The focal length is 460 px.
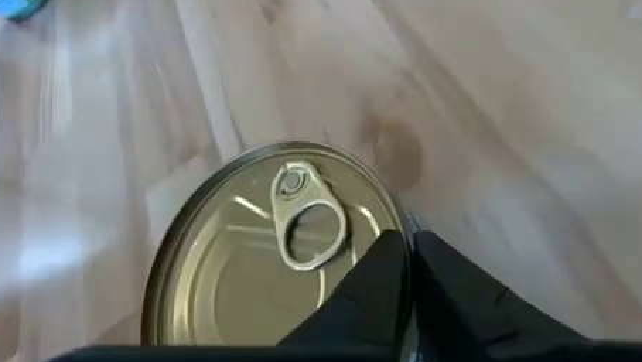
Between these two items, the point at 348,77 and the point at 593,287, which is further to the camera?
the point at 348,77

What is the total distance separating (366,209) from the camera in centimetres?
12.1

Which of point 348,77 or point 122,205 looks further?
point 122,205

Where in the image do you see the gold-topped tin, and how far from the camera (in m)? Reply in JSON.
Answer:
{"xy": [269, 263], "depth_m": 0.131}

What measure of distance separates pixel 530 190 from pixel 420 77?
47mm

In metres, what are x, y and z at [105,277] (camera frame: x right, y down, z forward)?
(-0.078, 0.035, 0.176)

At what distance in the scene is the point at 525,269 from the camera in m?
0.103

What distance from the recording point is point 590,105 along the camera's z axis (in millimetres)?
106

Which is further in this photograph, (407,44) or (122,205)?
(122,205)

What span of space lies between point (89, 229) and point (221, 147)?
6.8 cm

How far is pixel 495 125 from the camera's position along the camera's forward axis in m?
0.117

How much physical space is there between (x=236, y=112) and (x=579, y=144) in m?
0.113

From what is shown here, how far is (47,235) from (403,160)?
158 millimetres

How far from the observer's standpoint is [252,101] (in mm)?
165

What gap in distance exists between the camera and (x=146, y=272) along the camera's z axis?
0.546ft

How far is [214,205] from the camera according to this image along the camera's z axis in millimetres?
141

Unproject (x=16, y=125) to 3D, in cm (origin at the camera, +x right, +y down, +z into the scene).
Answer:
(-15.2, -2.8, 24.5)

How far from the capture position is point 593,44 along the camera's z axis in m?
0.109
